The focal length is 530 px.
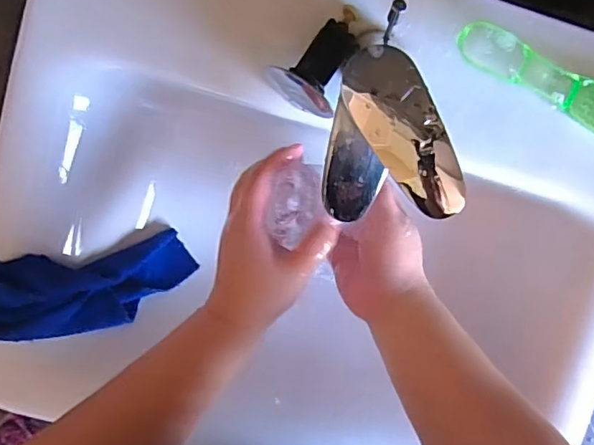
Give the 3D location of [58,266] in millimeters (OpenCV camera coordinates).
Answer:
(-196, 37, 468)

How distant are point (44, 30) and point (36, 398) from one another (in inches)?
11.80

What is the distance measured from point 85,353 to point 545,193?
1.395ft

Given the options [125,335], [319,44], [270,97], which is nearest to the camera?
[319,44]

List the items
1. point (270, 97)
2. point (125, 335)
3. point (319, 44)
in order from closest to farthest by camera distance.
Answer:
point (319, 44), point (270, 97), point (125, 335)

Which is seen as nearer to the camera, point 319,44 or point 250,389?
point 319,44

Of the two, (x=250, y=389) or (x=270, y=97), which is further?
(x=250, y=389)

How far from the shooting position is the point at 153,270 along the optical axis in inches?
20.50

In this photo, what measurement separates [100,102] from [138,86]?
0.036m

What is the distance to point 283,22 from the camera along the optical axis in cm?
42.6

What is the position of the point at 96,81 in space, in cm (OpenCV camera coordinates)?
(-16.8, -12.0, 47.2)

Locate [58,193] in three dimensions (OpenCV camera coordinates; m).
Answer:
(-0.203, -0.025, 0.485)

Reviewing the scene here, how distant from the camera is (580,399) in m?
0.454

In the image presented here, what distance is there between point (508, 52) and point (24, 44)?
1.197 ft

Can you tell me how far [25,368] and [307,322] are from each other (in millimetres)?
249

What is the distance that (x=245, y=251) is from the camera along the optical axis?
1.316 ft

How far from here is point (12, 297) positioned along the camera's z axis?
1.476 ft

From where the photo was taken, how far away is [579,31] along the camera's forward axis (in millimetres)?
403

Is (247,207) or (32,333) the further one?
(32,333)

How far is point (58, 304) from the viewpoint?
46.7 cm

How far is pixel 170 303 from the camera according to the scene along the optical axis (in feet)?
1.724

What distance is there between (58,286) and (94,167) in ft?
0.356

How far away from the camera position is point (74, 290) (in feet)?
1.557
